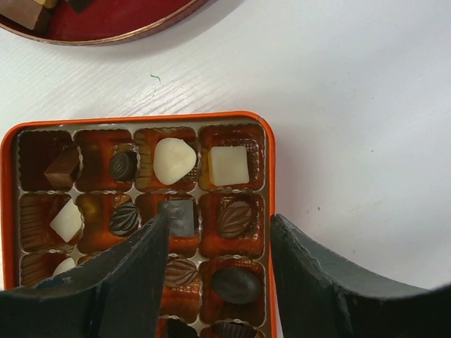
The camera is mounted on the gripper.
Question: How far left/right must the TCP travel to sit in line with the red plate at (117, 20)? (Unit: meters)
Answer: left by 0.082 m

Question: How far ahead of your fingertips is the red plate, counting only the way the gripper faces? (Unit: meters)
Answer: 0.185 m

